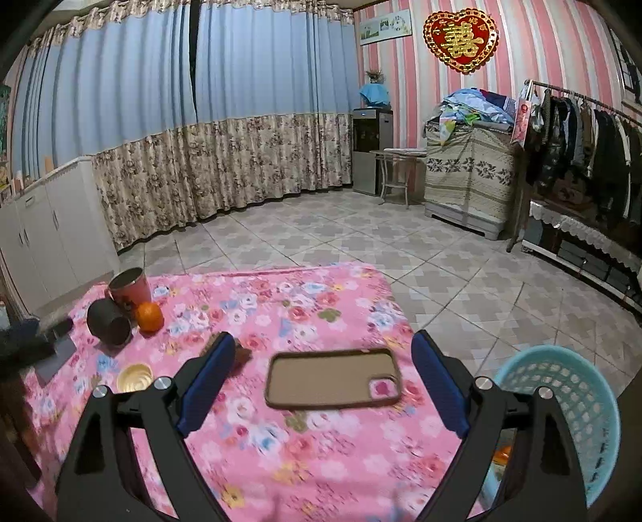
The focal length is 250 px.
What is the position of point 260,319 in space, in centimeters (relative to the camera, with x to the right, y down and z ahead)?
(-9.1, 8.3, 35.1)

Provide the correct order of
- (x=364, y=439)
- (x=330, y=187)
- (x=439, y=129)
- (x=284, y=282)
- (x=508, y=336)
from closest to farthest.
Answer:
(x=364, y=439) → (x=284, y=282) → (x=508, y=336) → (x=439, y=129) → (x=330, y=187)

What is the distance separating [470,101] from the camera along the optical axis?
135.4 cm

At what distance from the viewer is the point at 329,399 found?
0.233 meters

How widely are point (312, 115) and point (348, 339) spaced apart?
2.729 meters

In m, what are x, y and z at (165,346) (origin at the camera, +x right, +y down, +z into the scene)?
(-0.230, 0.122, 0.295)

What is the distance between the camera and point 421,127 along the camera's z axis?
2.213 m

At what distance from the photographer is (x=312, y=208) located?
7.721ft

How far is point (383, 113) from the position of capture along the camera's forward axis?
231.8 centimetres

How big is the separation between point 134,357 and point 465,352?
39.75 inches

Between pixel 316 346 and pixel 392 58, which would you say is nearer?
pixel 316 346

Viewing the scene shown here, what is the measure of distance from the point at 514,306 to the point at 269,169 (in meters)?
2.448

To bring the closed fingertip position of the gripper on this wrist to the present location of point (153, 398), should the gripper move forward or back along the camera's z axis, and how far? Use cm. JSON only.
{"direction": "back", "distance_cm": 7.3}

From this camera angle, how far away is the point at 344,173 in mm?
2919

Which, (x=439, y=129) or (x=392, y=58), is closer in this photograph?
(x=439, y=129)

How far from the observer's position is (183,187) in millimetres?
1945

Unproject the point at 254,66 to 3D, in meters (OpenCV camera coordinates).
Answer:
(-0.676, -1.963, 1.809)

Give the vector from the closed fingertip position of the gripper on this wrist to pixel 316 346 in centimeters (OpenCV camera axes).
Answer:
(-0.8, 6.8, 17.2)

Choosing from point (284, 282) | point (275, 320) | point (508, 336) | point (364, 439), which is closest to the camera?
point (364, 439)

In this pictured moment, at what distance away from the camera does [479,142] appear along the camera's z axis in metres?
1.418

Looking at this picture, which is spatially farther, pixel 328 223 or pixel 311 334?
pixel 328 223

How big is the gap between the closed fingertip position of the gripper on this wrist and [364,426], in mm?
150

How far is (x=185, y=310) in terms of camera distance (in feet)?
1.197

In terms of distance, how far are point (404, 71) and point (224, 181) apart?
2295 millimetres

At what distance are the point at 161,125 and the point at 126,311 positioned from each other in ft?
6.884

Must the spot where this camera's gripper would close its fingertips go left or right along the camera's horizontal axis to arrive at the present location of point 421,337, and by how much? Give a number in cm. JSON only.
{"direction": "right", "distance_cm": 4.3}

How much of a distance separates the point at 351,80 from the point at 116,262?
3144mm
